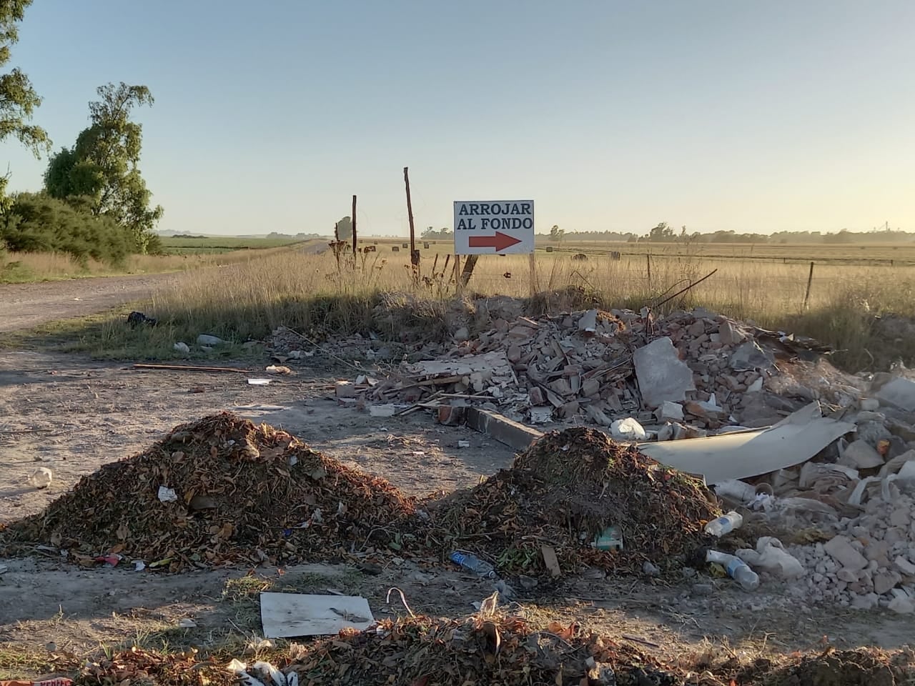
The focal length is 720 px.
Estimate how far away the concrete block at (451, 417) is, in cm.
845.3
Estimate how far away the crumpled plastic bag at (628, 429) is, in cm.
731.6
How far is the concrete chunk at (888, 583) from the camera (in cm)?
423.4
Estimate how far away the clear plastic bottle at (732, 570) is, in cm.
437.9
